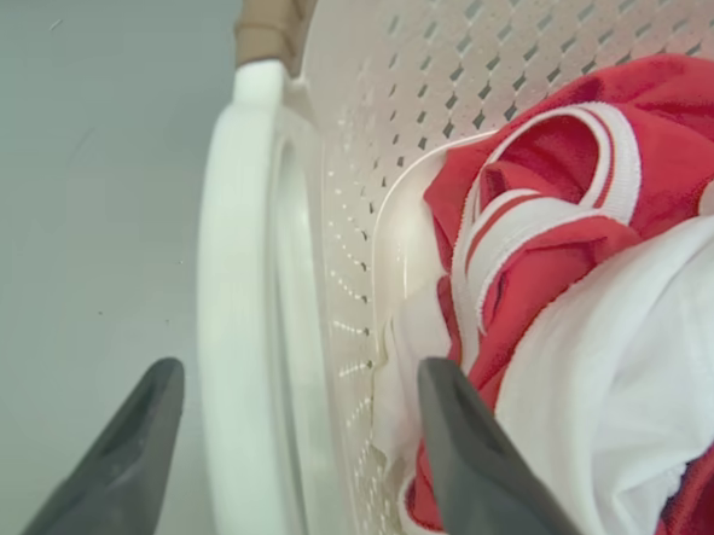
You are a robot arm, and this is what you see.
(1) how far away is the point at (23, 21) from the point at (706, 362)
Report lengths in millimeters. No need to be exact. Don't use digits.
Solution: Three hundred twelve millimetres.
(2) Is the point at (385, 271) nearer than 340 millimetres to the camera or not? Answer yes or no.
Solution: Yes.
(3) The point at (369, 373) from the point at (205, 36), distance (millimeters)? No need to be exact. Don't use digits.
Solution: One hundred eighty-seven millimetres.
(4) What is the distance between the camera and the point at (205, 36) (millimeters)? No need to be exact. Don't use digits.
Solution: Two hundred eighty millimetres.
